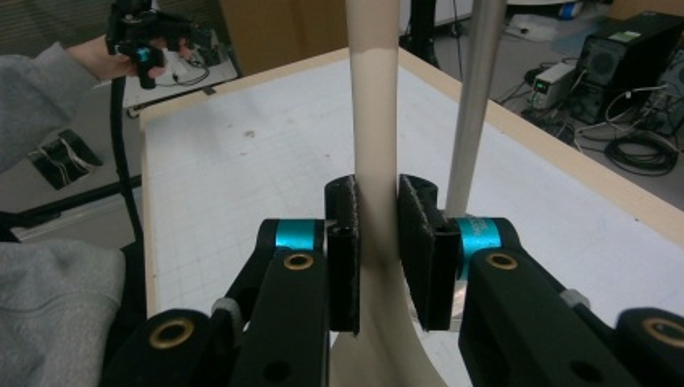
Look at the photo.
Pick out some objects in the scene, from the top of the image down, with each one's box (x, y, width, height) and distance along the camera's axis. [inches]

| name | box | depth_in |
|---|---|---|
| grey metal pole | [445, 0, 62, 218] | 7.7 |
| cardboard box | [219, 0, 128, 76] | 77.2 |
| black computer tower | [568, 11, 116, 113] | 52.3 |
| white power supply box | [531, 63, 43, 47] | 61.3 |
| black coiled cable | [603, 132, 76, 45] | 54.3 |

